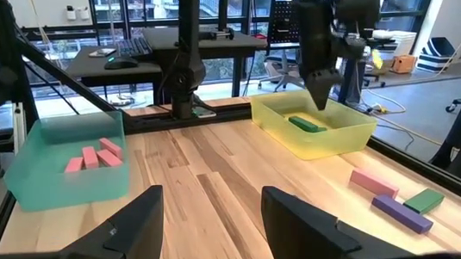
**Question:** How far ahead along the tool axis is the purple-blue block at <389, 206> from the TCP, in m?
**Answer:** Approx. 0.276m

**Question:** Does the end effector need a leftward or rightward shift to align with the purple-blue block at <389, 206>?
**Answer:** Right

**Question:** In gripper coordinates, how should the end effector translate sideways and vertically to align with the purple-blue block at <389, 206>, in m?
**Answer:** 0.293m right, 0.178m down

